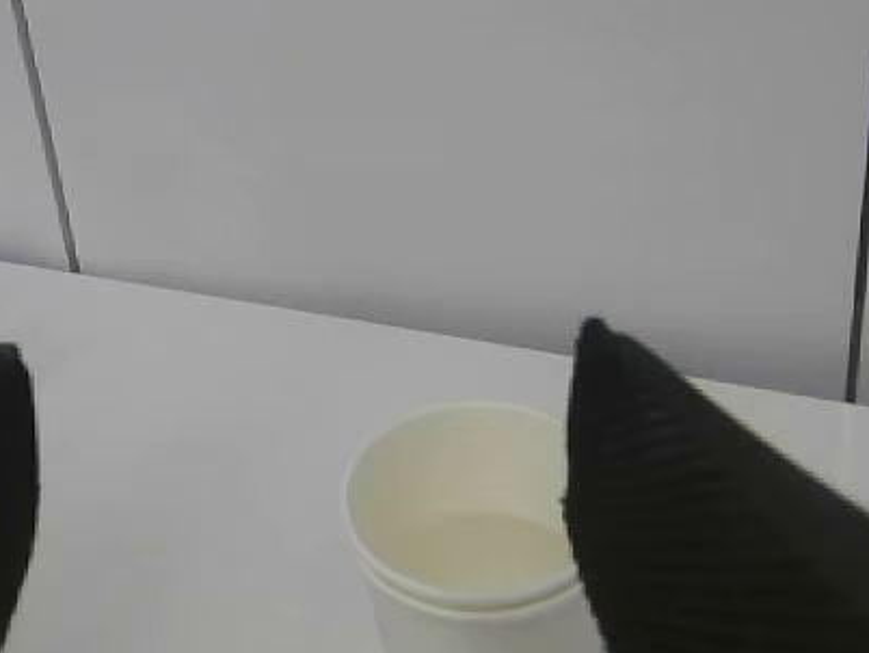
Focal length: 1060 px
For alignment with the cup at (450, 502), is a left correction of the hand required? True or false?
false
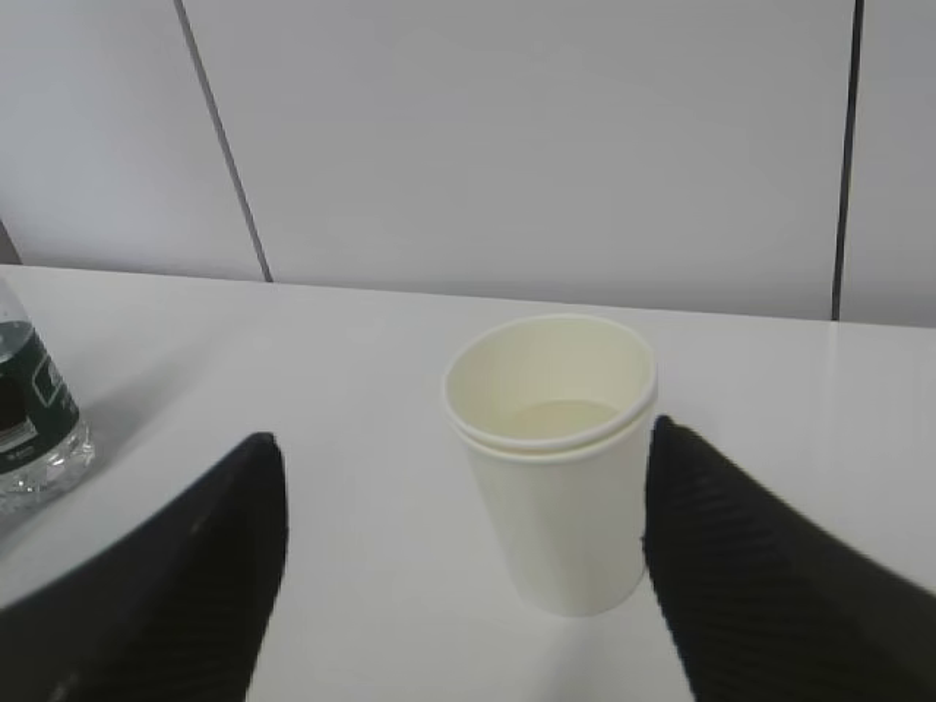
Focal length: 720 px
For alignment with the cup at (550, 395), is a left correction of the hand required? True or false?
false
